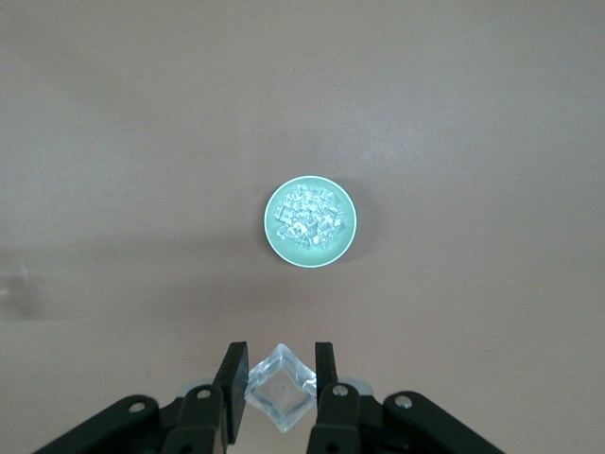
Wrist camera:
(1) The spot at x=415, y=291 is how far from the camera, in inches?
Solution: 23
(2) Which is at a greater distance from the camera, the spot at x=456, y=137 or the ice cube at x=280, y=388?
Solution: spot at x=456, y=137
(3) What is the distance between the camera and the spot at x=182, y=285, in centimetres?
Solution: 61
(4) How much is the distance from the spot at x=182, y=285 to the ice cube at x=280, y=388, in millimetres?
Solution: 476
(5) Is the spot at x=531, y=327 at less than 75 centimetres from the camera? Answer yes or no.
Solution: Yes.
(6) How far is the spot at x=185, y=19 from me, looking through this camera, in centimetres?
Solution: 55
